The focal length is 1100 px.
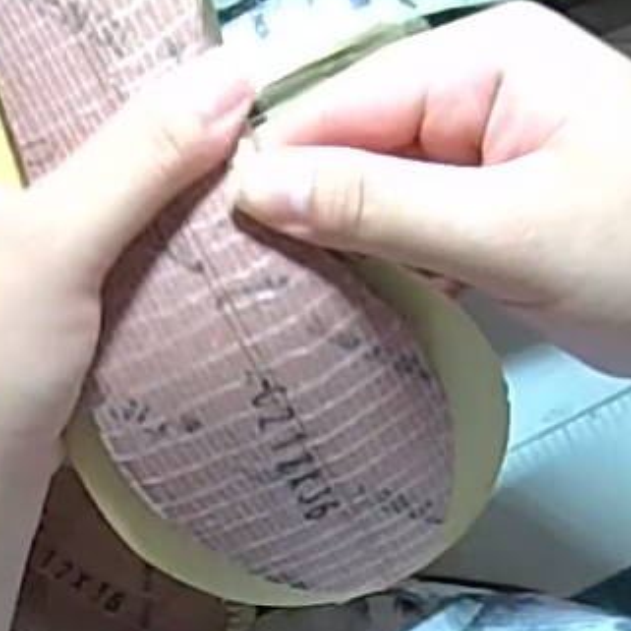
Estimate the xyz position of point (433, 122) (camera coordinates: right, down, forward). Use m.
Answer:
(0.025, -0.041, 0.246)

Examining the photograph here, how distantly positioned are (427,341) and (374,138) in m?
0.053

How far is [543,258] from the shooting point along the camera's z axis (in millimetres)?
227

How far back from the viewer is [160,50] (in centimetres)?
25.2

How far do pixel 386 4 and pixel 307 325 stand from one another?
0.087m

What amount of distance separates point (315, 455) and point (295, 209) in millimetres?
66

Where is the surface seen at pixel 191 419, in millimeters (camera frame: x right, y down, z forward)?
(-30, 25, 260)

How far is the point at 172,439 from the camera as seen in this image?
261mm

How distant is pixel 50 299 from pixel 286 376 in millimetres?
61

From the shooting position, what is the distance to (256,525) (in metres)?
0.286

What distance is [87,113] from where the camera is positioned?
0.823 feet

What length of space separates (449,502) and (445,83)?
0.386 feet

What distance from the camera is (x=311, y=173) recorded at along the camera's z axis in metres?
0.243

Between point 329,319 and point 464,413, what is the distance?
5.5 centimetres

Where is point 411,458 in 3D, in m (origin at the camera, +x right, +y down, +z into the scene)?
(0.024, 0.037, 0.287)

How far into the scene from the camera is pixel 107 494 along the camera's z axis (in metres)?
0.272

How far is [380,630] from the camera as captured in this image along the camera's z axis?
34.5 cm

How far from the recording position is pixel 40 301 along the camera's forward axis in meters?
0.227
